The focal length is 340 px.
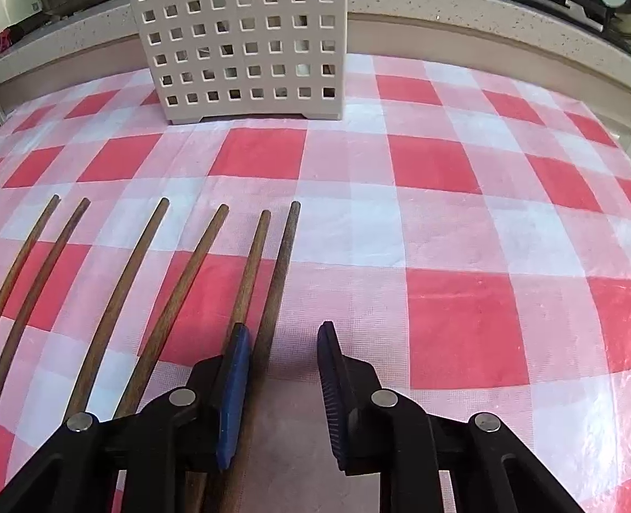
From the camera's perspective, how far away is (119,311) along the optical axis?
139mm

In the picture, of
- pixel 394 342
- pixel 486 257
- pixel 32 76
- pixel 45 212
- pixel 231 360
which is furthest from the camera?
pixel 32 76

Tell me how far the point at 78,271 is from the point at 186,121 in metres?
0.15

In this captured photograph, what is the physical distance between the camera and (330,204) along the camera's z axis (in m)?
0.18

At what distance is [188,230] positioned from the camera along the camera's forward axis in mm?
170

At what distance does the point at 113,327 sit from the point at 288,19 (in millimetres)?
202

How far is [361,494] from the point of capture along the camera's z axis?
0.10 metres

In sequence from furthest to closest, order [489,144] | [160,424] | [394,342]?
[489,144], [394,342], [160,424]

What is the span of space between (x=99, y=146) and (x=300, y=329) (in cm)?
23.4

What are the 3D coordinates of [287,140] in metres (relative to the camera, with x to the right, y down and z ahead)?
(-0.018, -0.079, 0.220)

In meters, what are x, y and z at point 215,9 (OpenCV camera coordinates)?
(-0.060, -0.158, 0.167)

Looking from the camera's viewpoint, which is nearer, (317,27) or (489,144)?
(317,27)

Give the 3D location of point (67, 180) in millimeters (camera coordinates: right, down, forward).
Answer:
(-190, -59, 206)

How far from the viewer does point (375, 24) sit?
290 millimetres

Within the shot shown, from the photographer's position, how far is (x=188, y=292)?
147 millimetres

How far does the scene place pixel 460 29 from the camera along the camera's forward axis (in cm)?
27.8

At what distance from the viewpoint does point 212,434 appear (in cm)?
6.9

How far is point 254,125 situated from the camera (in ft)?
0.77

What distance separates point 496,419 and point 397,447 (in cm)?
2.9

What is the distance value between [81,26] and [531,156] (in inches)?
19.39

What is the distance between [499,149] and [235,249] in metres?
0.20

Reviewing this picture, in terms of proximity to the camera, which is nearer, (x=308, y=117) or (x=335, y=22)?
(x=335, y=22)

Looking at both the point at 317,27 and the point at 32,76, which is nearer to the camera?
the point at 317,27
